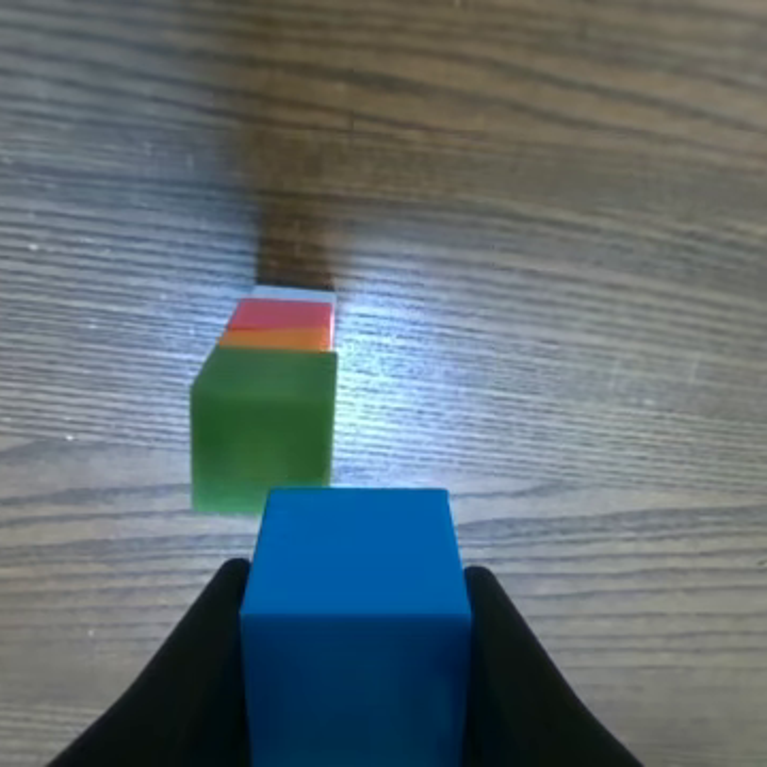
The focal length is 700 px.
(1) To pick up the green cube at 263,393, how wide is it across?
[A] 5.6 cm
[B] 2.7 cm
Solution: [B] 2.7 cm
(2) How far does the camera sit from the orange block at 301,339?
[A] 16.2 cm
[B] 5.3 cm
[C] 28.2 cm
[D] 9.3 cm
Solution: [A] 16.2 cm
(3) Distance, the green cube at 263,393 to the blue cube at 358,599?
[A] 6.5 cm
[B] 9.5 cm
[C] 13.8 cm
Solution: [A] 6.5 cm
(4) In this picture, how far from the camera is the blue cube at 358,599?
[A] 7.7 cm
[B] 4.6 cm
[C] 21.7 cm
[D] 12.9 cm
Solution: [A] 7.7 cm
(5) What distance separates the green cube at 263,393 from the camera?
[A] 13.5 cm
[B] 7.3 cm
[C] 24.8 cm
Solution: [A] 13.5 cm
